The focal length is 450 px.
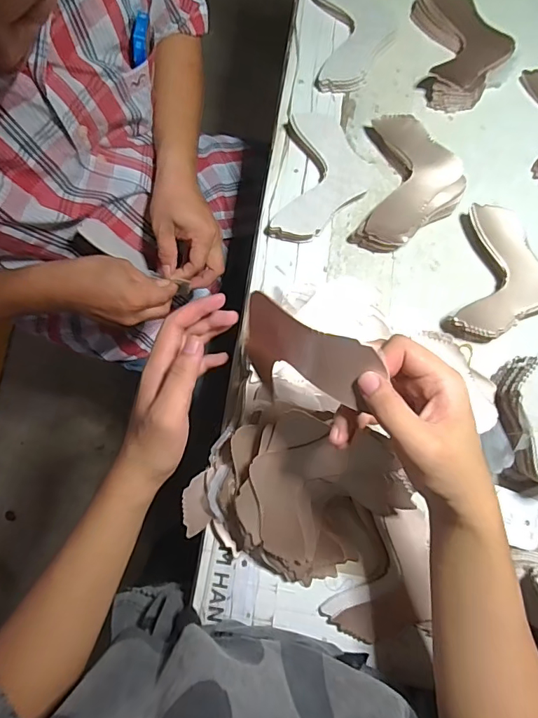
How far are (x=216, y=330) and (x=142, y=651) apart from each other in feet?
0.907

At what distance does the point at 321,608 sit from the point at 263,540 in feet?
0.368

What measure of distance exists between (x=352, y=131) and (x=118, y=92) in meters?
0.281

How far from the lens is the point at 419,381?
30.9 centimetres

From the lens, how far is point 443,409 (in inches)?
11.76

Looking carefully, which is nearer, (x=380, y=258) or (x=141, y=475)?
(x=141, y=475)

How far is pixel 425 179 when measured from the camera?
53.0 centimetres

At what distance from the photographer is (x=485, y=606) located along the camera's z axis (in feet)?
1.004

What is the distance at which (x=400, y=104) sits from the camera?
0.584 metres

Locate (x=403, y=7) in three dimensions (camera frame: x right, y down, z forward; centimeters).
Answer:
(18.1, -47.1, 60.6)

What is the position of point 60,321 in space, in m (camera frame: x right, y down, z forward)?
(-0.327, -0.059, 0.712)

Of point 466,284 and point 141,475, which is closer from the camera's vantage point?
point 141,475

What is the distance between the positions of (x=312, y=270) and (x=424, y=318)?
5.73 inches

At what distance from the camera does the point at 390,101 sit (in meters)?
0.583

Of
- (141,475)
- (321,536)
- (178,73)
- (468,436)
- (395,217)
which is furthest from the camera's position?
(178,73)

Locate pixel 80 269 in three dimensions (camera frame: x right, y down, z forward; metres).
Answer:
(-0.203, -0.096, 0.487)

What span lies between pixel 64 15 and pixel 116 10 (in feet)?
0.224

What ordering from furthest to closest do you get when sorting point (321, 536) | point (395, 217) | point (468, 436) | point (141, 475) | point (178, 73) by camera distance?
1. point (178, 73)
2. point (395, 217)
3. point (321, 536)
4. point (141, 475)
5. point (468, 436)

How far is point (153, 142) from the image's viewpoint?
584mm

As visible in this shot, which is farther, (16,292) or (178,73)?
(178,73)

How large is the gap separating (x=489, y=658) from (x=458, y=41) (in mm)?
676

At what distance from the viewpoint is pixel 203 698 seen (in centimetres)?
29.5

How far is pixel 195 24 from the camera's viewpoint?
0.602 meters
